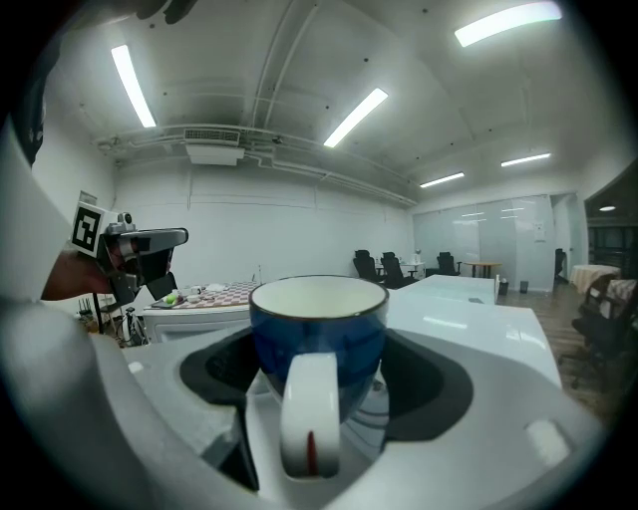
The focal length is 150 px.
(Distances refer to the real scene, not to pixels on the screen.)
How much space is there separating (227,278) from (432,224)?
20.440ft

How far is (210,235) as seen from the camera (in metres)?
2.521

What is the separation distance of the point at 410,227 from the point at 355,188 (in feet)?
10.152

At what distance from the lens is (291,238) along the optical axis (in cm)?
326.9

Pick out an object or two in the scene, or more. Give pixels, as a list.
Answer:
- cup (316, 329)
- white handle (310, 424)

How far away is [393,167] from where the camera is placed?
14.109 ft

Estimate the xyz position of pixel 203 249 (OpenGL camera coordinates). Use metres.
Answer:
(-2.209, 0.072, -2.462)

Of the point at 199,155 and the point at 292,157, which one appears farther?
the point at 292,157

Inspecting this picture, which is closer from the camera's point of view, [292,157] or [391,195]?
[292,157]

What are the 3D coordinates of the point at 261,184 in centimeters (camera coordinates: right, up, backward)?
(-124.2, 147.5, -295.1)

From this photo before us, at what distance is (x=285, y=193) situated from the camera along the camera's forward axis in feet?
10.497

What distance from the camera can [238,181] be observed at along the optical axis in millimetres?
2725

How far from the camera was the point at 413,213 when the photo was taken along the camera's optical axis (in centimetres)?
513.4

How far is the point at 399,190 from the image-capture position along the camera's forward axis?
4876 mm

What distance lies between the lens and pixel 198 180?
2.346m

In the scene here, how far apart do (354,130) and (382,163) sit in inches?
71.78

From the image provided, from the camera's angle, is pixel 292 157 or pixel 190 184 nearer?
pixel 190 184

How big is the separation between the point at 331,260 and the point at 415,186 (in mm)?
4487
